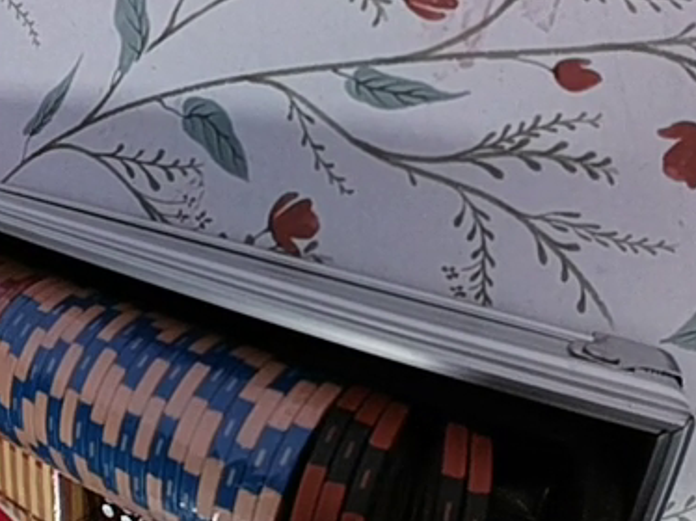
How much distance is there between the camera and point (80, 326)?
10.7 centimetres

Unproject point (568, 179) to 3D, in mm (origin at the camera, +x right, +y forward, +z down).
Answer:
(39, 106, -14)

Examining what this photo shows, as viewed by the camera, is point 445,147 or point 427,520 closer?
point 427,520

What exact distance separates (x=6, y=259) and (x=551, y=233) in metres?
0.114

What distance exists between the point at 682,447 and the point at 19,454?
142mm

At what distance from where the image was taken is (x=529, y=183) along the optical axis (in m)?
0.109

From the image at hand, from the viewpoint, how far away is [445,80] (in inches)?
4.43

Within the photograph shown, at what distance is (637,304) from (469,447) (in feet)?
0.137

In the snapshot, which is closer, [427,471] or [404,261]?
[427,471]

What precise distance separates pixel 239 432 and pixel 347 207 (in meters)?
0.051

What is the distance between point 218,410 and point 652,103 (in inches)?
3.46

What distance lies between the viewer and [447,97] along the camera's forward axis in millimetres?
113

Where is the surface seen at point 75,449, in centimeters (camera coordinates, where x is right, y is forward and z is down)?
(-4.7, 10.0, 3.2)

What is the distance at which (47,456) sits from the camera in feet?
0.349

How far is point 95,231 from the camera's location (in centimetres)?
11.5

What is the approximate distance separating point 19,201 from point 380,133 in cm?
8.4

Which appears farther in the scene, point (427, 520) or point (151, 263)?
point (151, 263)

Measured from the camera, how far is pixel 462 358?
0.285 ft

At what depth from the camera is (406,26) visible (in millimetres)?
114

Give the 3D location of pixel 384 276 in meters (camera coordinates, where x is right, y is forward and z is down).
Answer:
(0.007, 0.122, 0.003)

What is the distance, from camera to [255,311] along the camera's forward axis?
96 millimetres
